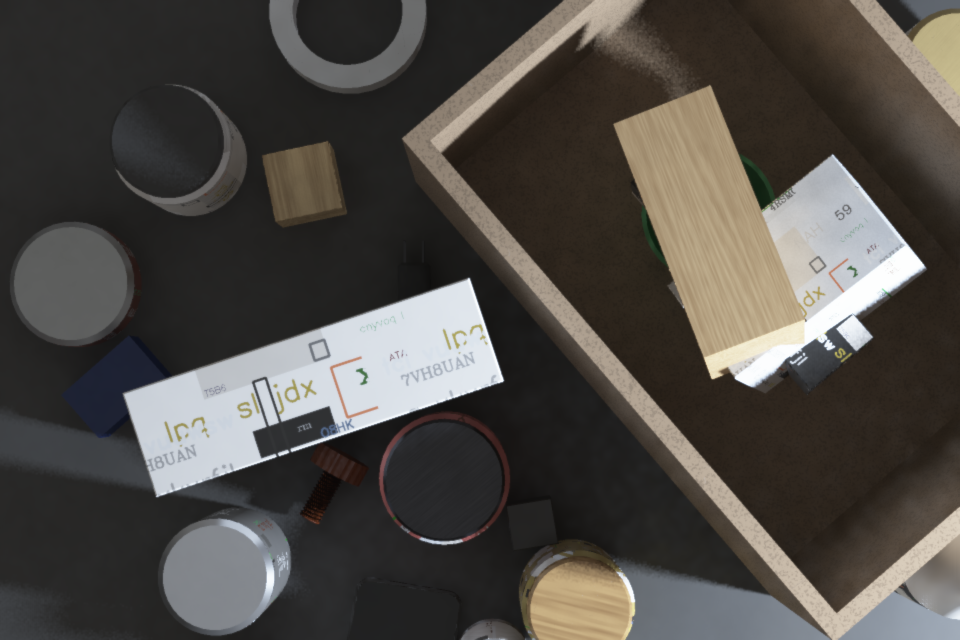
d(the jar at pixel (575, 594), the bolt at pixel (331, 478)) ... 194 millimeters
depth of the block at pixel (110, 383) ... 1204 millimeters
the point at (502, 477) distance to camera ... 1130 millimeters
camera depth of the can at pixel (75, 284) ... 1204 millimeters
